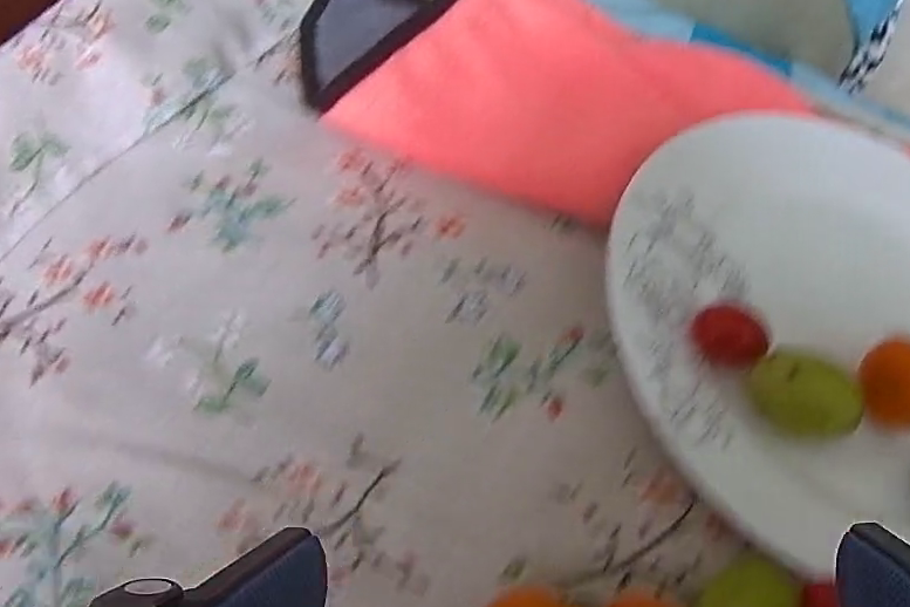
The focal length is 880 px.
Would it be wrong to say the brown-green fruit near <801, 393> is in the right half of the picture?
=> No.
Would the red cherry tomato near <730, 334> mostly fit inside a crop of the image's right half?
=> Yes.
